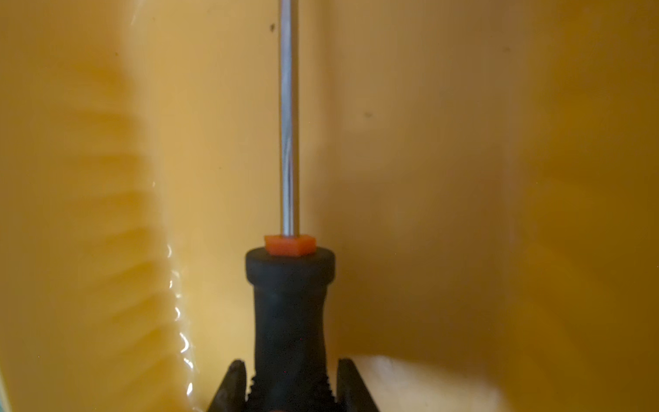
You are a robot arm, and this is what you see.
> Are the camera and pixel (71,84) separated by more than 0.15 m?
no
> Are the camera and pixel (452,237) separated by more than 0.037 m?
yes
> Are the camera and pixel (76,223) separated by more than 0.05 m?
yes
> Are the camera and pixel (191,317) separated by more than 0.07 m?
yes
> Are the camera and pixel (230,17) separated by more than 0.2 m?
no
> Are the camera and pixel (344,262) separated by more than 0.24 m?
no
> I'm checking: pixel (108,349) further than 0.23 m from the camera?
no
